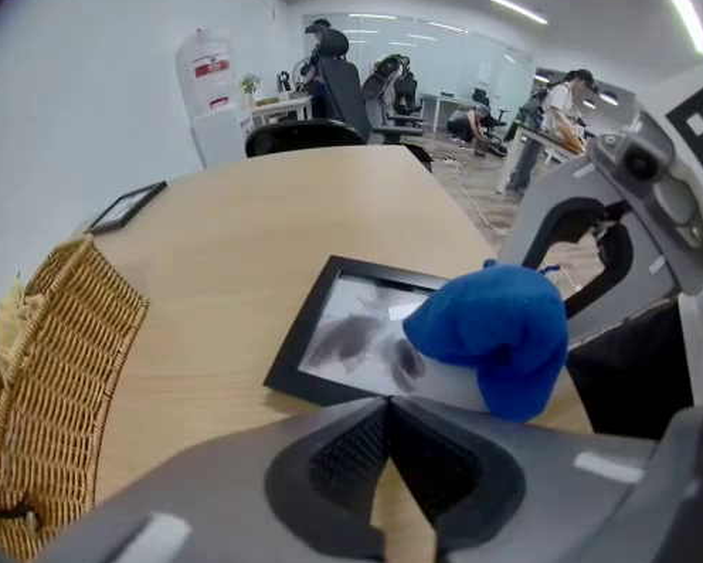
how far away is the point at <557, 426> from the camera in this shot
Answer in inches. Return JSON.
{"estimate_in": 3.4}
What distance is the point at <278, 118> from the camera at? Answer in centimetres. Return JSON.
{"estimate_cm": 214.3}
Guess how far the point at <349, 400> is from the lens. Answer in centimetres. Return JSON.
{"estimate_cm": 11.2}
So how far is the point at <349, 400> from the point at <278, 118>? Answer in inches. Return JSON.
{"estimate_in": 116.3}
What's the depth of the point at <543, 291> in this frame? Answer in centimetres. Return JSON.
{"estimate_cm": 6.4}
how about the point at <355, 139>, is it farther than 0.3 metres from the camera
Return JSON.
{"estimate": true}
